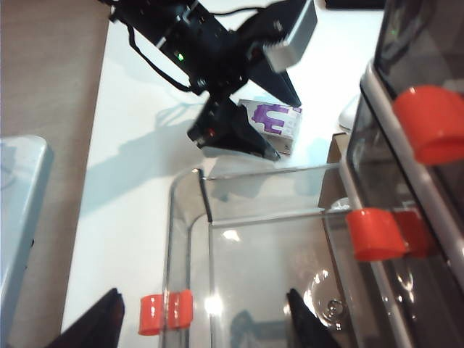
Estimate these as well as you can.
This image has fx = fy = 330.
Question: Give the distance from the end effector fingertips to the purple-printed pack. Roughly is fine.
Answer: about 0.28m

